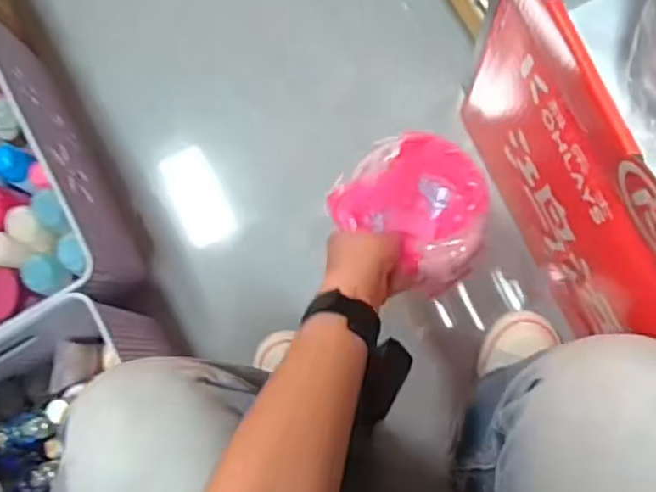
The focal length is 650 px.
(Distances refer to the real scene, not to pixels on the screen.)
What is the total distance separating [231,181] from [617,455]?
25.70 inches

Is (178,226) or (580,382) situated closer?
(580,382)

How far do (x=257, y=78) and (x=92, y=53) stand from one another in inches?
8.99

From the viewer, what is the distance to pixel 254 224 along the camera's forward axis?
89.1cm

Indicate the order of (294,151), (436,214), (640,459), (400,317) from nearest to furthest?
(640,459), (436,214), (400,317), (294,151)

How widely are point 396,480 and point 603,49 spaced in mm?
460

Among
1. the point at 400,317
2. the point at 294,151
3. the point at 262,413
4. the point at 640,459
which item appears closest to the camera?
the point at 640,459

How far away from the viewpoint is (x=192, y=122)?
89.9cm

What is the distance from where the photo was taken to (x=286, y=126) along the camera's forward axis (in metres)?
0.903

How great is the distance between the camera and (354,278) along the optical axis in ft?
1.667

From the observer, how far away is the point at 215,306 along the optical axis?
877 millimetres

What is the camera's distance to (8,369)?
2.451 ft

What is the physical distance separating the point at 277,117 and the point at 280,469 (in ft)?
2.037

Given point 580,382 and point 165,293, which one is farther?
point 165,293

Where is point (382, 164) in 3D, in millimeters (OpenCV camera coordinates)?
(54, -81, 652)

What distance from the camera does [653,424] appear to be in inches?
13.56

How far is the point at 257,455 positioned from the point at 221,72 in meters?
0.659

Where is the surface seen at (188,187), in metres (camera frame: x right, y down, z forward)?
(-0.190, -0.081, 0.892)

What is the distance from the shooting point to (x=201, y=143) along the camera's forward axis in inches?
35.37

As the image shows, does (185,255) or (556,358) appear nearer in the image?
(556,358)

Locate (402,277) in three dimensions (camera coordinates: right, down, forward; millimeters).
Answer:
(71, 30, 627)

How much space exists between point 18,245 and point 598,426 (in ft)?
2.010

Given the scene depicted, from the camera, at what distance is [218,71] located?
0.910 metres
